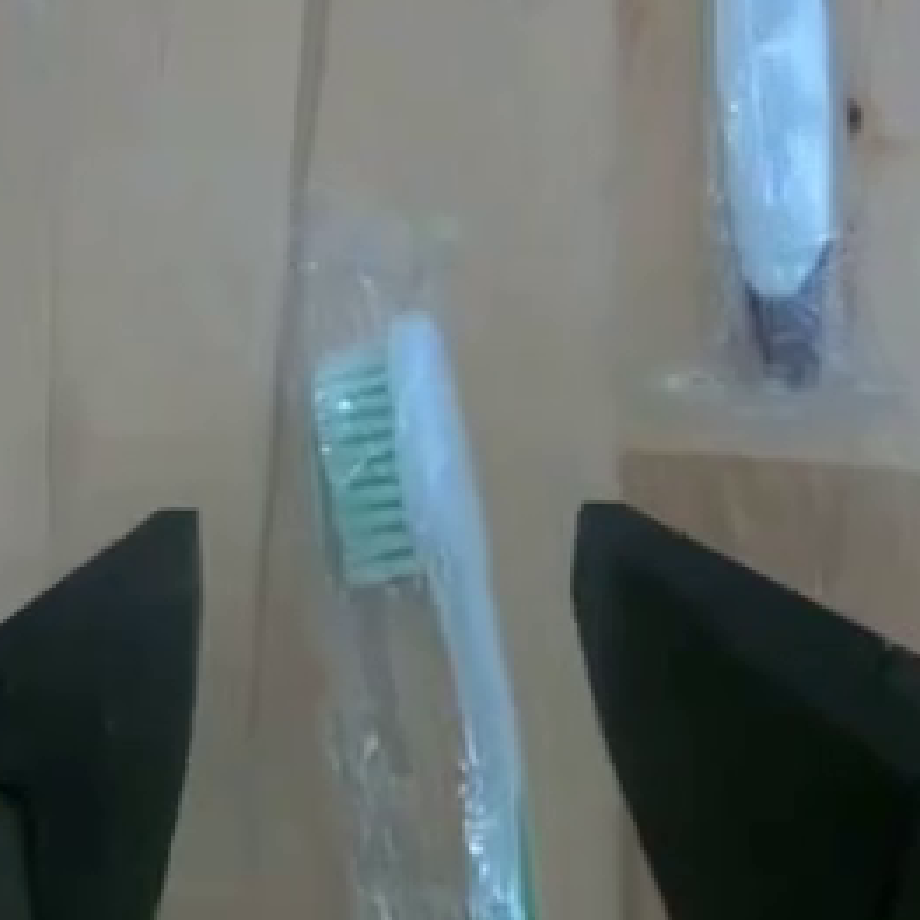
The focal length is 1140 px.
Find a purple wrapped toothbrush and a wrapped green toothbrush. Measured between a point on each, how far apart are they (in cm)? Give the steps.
Purple wrapped toothbrush: at (764, 50), depth ≈ 14.9 cm
Wrapped green toothbrush: at (404, 578), depth ≈ 13.6 cm
Difference in the image plane ≈ 8.3 cm
Depth difference = 14.9 − 13.6 = 1.3 cm
Total distance = √(difference in the image plane² + depth difference²) = √(8.3² + 1.3²) = 8.4 cm
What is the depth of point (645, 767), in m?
0.091
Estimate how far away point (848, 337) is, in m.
0.148
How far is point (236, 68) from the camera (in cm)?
15.3
